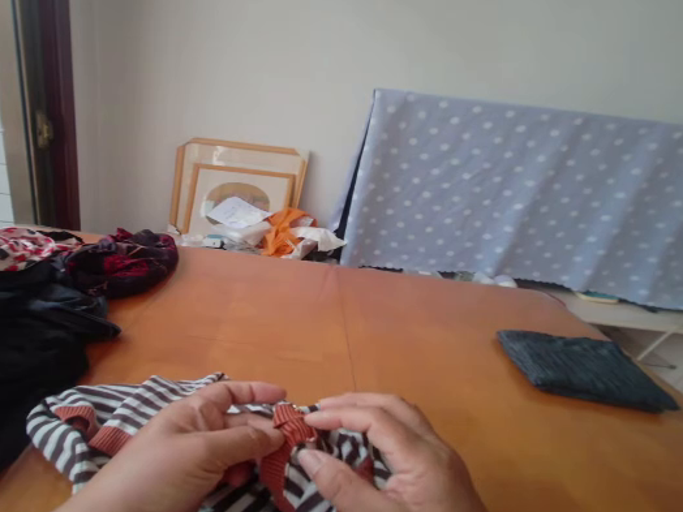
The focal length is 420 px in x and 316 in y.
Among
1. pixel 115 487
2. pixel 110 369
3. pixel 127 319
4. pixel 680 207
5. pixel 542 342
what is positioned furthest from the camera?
pixel 680 207

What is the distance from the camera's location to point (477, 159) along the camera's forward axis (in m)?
1.379

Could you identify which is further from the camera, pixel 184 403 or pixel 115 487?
pixel 184 403

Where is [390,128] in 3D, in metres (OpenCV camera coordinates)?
(0.137, -0.507, 1.272)

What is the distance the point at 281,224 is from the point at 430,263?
1.872 ft

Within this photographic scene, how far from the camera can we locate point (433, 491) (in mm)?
242

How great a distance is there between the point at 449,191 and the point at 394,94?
43.8 centimetres

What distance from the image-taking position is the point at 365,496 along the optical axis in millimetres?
239

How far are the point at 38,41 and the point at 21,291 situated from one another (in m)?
1.128

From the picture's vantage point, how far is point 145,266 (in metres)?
0.647

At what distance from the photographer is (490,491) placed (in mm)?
394

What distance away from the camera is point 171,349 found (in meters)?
0.489

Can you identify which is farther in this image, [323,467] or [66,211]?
[66,211]

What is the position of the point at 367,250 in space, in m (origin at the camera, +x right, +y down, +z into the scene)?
(0.082, -0.025, 1.469)

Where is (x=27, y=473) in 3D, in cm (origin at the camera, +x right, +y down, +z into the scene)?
(-25.0, 23.1, 29.9)

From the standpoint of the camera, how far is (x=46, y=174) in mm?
1216

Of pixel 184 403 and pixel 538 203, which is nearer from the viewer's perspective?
pixel 184 403

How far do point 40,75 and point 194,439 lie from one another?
140.8cm

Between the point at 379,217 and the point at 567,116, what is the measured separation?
2.094ft

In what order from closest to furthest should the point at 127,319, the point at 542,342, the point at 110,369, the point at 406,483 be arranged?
the point at 406,483 < the point at 110,369 < the point at 127,319 < the point at 542,342

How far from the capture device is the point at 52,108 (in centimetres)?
112.6

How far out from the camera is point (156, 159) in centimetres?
149.6

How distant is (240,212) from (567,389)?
3.886 feet
